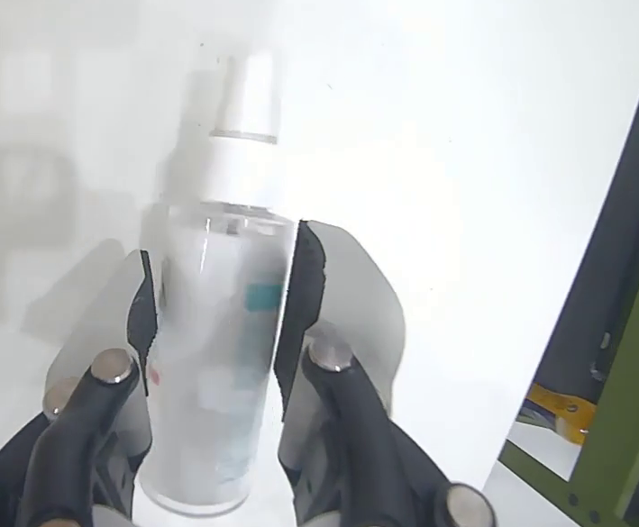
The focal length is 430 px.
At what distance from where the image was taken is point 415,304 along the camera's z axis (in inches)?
7.16

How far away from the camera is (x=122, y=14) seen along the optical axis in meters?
0.14

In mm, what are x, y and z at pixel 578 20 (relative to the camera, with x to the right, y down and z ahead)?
(103, -97, 188)

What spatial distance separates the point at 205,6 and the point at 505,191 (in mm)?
135

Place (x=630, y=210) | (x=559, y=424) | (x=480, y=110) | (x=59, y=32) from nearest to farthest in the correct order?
(x=59, y=32) < (x=480, y=110) < (x=559, y=424) < (x=630, y=210)

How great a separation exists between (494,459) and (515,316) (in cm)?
6.3

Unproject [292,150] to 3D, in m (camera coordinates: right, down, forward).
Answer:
(-0.011, -0.041, 0.162)

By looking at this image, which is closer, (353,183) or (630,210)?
(353,183)

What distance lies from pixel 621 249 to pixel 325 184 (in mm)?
802

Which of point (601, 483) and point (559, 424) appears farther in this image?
point (559, 424)

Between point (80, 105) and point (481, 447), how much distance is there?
0.21 metres

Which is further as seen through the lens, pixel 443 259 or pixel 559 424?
pixel 559 424

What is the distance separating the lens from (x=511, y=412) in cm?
19.9

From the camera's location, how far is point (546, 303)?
19.8cm

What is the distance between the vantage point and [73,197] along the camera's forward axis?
5.63 inches

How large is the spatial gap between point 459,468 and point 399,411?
3.9 centimetres

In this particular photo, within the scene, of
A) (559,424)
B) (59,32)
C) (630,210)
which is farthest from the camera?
(630,210)

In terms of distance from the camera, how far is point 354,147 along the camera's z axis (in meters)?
0.17

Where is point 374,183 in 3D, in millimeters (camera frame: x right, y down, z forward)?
(19, -30, 172)

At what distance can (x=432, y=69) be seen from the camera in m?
0.17

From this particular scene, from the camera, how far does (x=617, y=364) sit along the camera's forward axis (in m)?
0.47

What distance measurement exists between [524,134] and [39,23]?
187 millimetres

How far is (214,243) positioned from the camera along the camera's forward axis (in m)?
0.11
